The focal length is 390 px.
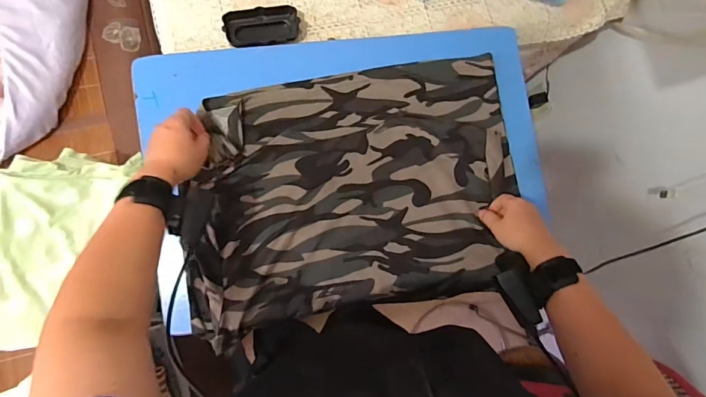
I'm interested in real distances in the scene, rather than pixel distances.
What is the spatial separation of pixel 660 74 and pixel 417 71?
1.657 feet

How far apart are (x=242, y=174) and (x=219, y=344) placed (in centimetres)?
24.4

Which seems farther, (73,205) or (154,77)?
(73,205)

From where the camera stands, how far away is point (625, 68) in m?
0.832

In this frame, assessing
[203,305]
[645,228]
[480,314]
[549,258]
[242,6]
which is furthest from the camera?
[480,314]

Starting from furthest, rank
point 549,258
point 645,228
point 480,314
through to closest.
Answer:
1. point 480,314
2. point 645,228
3. point 549,258

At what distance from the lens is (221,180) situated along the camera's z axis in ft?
1.825

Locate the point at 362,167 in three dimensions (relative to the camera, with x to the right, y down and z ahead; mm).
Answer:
(15, -47, 599)

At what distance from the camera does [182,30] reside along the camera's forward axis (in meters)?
0.603

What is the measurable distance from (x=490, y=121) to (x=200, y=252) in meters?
0.480

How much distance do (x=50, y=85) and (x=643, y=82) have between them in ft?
3.999

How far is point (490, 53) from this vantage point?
639mm

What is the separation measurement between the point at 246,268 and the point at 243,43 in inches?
13.39

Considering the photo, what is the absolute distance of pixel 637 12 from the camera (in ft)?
2.458

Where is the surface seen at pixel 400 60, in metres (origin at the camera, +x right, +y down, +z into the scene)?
(0.075, -0.218, 0.622)

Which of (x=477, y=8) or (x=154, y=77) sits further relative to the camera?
(x=477, y=8)

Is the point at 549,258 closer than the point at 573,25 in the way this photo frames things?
Yes

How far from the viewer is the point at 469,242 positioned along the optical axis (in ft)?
1.989

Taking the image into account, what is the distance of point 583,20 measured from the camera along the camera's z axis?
719 millimetres

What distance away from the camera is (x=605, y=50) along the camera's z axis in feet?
2.867

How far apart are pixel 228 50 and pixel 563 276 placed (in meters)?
0.556

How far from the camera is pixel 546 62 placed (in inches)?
36.02

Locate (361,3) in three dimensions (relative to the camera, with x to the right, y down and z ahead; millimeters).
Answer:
(14, -319, 647)
